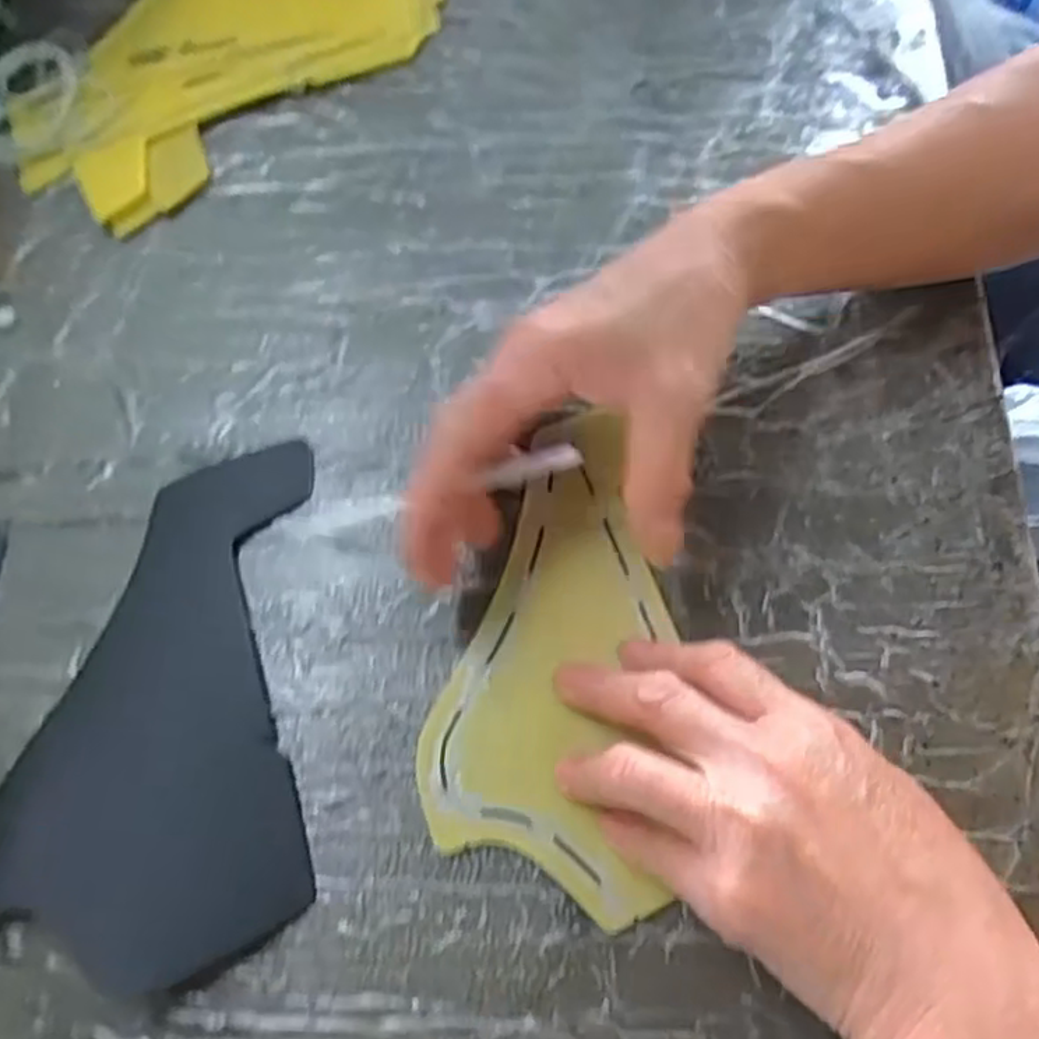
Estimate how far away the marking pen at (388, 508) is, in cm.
29.2
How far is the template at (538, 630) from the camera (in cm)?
31.1
